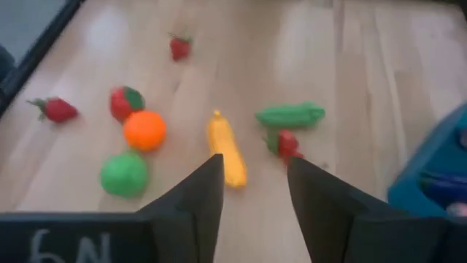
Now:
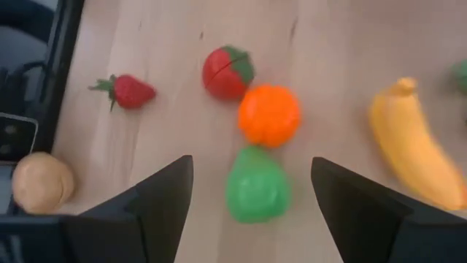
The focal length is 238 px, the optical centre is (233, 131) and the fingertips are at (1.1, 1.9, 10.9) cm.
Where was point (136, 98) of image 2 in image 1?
[59, 112]
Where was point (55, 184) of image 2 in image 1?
out of view
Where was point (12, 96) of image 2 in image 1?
out of view
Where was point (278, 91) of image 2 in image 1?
[150, 114]
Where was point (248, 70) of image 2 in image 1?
[138, 101]
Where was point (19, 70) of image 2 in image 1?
out of view
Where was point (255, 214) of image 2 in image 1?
[117, 181]
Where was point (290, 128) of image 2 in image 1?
[153, 137]
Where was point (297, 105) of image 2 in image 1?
[164, 125]
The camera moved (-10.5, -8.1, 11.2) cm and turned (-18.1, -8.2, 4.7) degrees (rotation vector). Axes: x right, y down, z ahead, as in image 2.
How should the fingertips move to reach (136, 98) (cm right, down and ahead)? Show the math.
Same point in image 1: (59, 112)
Lens distortion: small
Without the rotation = (59, 112) rotated by (18.1, 8.2, -4.7) degrees = (94, 50)
Parallax in y = 50 - 98 = -48 px
Pixels from centre = 50 - 131 = -81 px
Depth = (focal length · move down - pixels from centre · move ahead) / parallax = (238 · (-8.1) - (-81) · 11.2) / (-48) = (-1927.8 - (-907.2)) / (-48) = -1020.6 / (-48) = 21.3 cm
Right of the camera = (x - centre x) · depth / focal length = (136 - 233) · 21.3 / 238 = -8.7 cm
Down from the camera = (y - centre y) · depth / focal length = (98 - 131) · 21.3 / 238 = -3.0 cm
From the fingertips = (right, down, depth) - fingertips = (-8.7, -3.0, 21.3) - (1.1, 1.9, 10.9) = (-9.8, -4.9, 10.4) cm
Between the fingers? no
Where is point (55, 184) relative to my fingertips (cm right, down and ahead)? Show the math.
Same point in image 1: out of view, so can't triangulate
Depth by eye ≈ 20.8 cm
Right of the camera ≈ -15.8 cm
Down from the camera ≈ 4.7 cm
From the fingertips = (right, down, depth) - fingertips = (-15.8, 4.7, 20.8) - (1.1, 1.9, 10.9) = (-16.9, 2.8, 9.9) cm
Between the fingers? no
